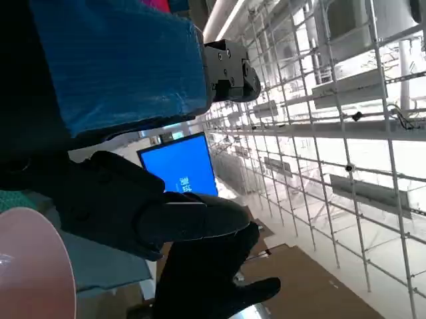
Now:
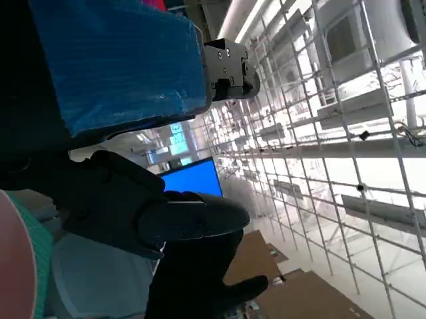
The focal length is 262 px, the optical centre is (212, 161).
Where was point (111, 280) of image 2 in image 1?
[100, 252]
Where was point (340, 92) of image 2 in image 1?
[336, 70]
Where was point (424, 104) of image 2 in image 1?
[419, 87]
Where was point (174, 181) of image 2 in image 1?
[165, 156]
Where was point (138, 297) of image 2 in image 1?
[127, 268]
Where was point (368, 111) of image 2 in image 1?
[363, 92]
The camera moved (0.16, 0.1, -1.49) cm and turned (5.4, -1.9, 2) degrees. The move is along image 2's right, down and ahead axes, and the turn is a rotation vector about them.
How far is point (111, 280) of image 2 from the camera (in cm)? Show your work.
Match in image 1: (100, 252)
Lens distortion: small
Without the rotation = (100, 252) rotated by (-5.4, 1.9, -2) degrees = (110, 283)
Shift in y = 283 - 280 = 3 px, too small to triangulate
Estimated depth ≈ 103.4 cm
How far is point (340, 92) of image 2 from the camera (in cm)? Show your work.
Match in image 1: (336, 70)
Lens distortion: small
Without the rotation = (336, 70) rotated by (-5.4, 1.9, -2) degrees = (340, 91)
Shift in y = 91 - 92 = -1 px, too small to triangulate
Estimated depth ≈ 309.5 cm
